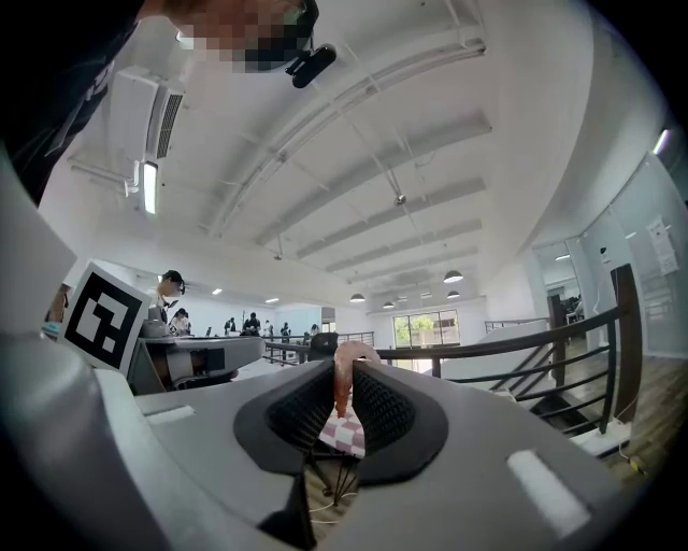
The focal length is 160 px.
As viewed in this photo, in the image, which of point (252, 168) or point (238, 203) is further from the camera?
point (238, 203)

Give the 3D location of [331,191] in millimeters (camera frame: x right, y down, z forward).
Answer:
(-230, -1603, 2746)

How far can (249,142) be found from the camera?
1.609 meters

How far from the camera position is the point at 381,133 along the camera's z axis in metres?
1.793

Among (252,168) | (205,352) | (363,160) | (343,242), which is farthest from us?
(343,242)

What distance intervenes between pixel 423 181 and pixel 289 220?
2.833m

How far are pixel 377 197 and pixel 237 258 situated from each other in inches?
149.18

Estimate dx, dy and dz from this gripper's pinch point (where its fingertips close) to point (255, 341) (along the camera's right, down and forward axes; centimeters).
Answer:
(-8.9, 1.5, 5.0)

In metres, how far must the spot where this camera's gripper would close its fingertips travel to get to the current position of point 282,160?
2.538

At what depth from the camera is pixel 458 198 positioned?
111.06 inches

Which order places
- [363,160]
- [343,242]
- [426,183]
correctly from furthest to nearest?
[343,242] > [426,183] > [363,160]

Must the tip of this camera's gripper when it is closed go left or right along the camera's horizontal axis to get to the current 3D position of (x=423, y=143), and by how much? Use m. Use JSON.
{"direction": "right", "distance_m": 1.154}

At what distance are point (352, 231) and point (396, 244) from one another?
5.161 ft

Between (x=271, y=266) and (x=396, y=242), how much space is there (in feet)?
12.388

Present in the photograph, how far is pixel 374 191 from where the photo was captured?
2892 millimetres

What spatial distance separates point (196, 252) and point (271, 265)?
2.049 m

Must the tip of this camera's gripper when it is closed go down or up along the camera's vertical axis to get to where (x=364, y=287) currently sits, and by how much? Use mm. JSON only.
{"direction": "down", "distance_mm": 318}

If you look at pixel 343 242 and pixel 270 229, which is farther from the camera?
pixel 343 242

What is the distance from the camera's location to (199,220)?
2.779 meters

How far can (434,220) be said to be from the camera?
3561 mm

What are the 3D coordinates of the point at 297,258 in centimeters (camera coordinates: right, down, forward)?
(-150.1, -64.3, 505.3)

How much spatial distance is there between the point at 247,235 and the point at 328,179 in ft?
8.561

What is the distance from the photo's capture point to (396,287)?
20.482ft

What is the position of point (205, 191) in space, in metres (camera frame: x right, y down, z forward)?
(-2.478, -1.576, 2.175)

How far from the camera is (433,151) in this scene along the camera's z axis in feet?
5.896

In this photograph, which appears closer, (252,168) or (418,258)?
(252,168)

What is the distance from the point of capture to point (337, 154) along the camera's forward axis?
210.1 centimetres
